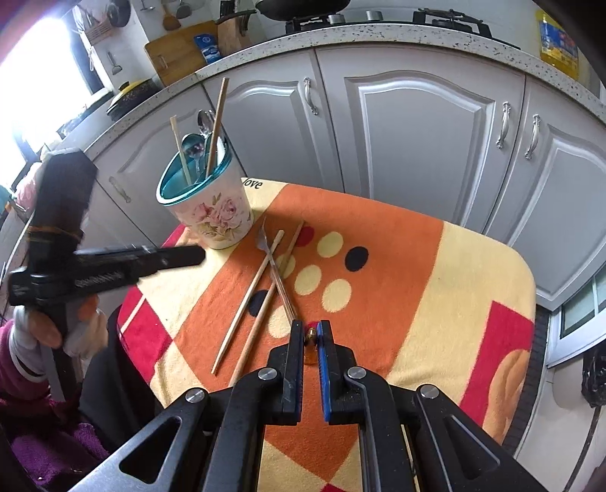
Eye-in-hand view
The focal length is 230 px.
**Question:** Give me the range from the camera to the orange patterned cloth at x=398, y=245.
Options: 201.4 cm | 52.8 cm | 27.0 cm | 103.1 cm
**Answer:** 27.0 cm

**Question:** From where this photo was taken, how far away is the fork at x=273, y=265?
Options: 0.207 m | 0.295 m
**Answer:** 0.295 m

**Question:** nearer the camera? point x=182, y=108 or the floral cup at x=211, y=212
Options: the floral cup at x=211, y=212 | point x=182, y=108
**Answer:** the floral cup at x=211, y=212

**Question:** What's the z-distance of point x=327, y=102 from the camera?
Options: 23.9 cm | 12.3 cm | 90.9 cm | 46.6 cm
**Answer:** 46.6 cm

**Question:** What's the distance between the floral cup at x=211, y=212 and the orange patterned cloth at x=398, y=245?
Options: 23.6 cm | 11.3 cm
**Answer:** 23.6 cm

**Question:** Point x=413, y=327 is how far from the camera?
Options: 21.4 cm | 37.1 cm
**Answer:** 21.4 cm

